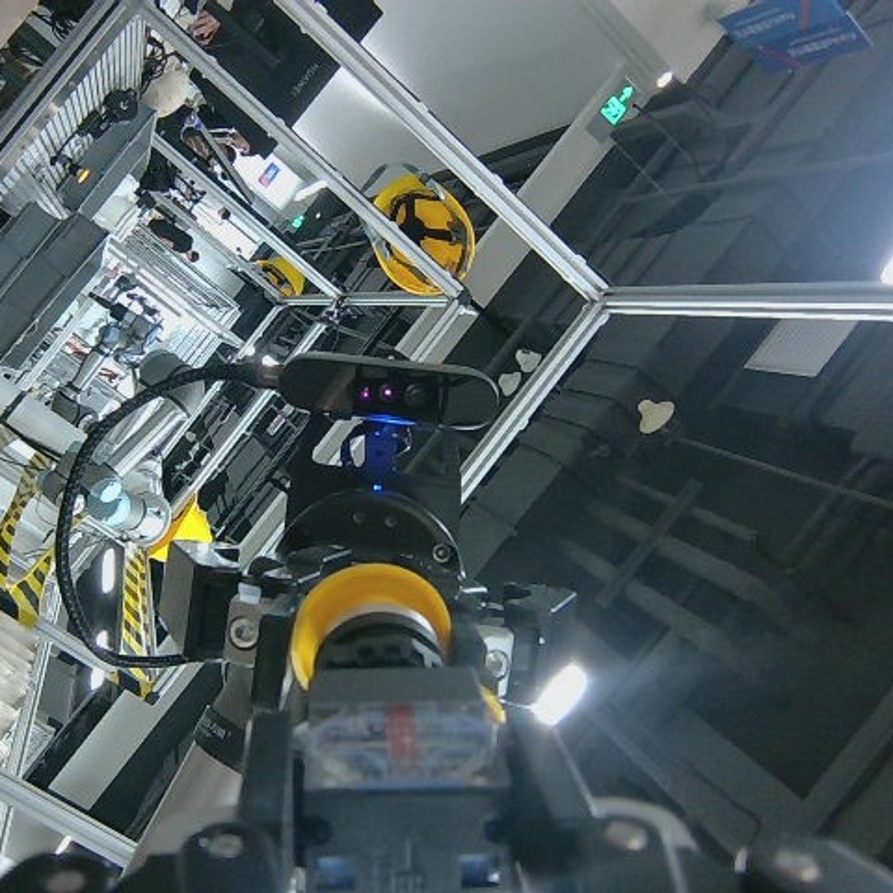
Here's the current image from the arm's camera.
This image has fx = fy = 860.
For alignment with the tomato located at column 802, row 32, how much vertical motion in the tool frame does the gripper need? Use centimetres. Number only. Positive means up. Tomato not found.
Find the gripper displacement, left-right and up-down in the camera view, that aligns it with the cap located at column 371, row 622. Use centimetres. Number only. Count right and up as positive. [-0.4, 1.4]
